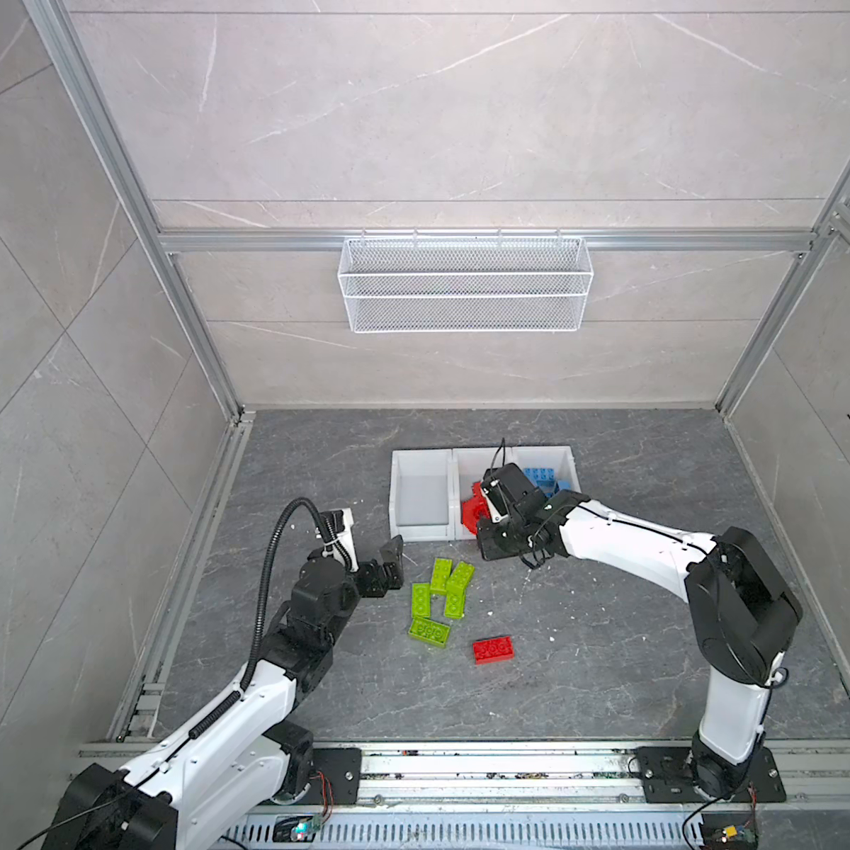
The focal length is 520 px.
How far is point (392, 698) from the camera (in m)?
0.822
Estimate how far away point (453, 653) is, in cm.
86.9
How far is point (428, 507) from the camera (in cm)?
104.8
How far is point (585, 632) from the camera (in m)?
0.891
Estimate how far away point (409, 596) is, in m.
0.920
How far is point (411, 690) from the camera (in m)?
0.831
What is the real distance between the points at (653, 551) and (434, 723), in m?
0.471
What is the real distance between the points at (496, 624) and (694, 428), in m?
0.674
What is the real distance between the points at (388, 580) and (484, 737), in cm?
28.4
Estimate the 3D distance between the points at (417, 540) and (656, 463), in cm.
55.0
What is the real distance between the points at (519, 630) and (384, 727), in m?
0.268
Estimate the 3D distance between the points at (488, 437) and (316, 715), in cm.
64.8
